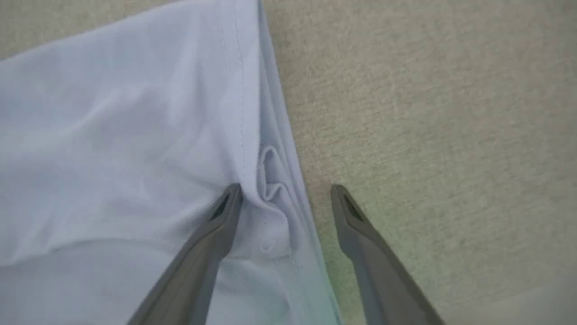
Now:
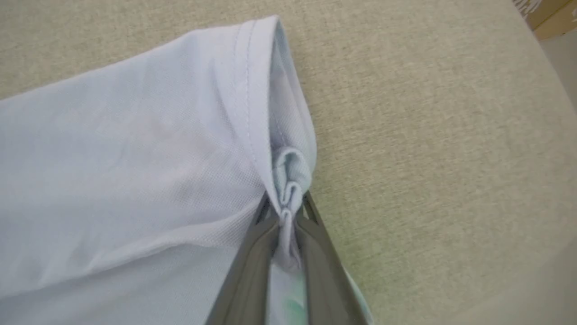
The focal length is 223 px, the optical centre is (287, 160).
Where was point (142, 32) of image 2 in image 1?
out of view
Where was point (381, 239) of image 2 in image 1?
[488, 192]
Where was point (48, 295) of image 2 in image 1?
[133, 242]
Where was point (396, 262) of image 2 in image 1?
[503, 217]
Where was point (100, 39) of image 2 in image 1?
out of view
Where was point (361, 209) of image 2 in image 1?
[468, 158]
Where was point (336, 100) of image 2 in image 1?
[441, 38]
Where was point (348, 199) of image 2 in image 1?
[454, 147]
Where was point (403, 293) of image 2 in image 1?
[507, 251]
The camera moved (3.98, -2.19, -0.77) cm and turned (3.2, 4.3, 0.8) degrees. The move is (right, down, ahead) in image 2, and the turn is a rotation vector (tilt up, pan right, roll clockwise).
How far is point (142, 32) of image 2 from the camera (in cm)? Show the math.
Same point in image 1: out of view, so can't triangulate
Depth by eye ≈ 12.9 cm
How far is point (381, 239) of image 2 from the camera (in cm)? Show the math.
Same point in image 1: (488, 192)
Lens distortion: too large to triangulate
Depth by eye ≈ 11.9 cm
